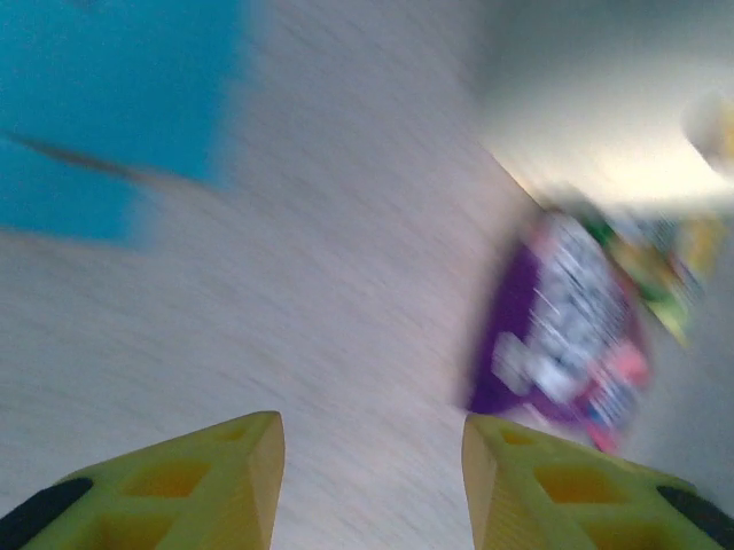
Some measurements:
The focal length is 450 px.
the crinkled purple snack packet @ <562, 355> approach depth from fingertips = 4.8 inches
lateral correction for the crinkled purple snack packet @ <562, 355> = Right: 3.9 inches
